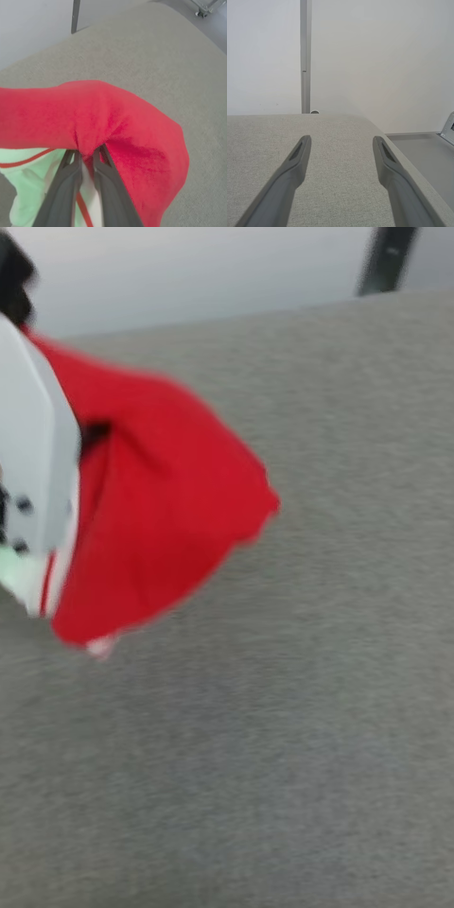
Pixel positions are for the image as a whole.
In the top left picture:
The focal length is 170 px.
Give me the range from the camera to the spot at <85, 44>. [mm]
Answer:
363 millimeters.
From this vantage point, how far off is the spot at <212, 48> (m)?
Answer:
Its depth is about 0.494 meters.
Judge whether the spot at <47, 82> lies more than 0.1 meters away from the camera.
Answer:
yes
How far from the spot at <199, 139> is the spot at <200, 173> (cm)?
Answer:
Estimated: 6.1 centimeters.
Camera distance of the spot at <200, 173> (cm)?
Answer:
Approximately 32.1 centimeters.
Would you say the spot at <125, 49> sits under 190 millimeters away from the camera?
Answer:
no
